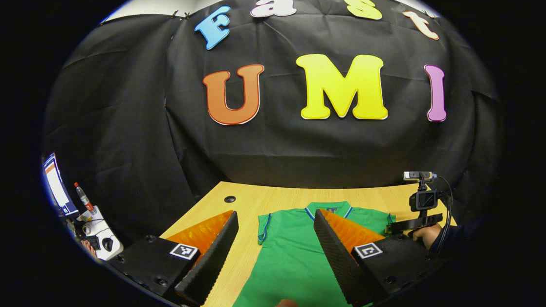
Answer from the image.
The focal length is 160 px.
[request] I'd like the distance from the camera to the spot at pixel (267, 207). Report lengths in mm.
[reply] 564 mm
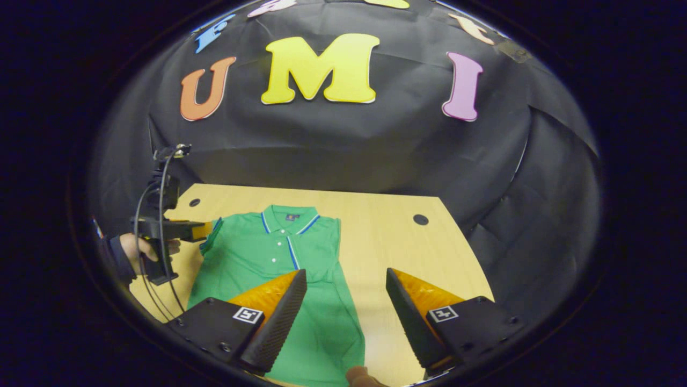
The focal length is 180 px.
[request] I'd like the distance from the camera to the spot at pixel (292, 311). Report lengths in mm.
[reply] 91 mm
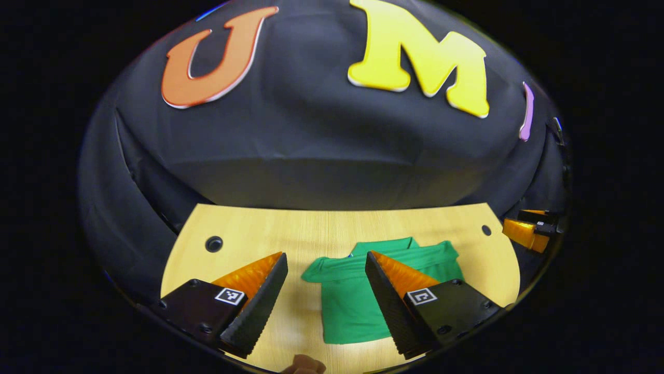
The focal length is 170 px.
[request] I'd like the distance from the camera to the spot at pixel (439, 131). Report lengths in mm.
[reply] 255 mm
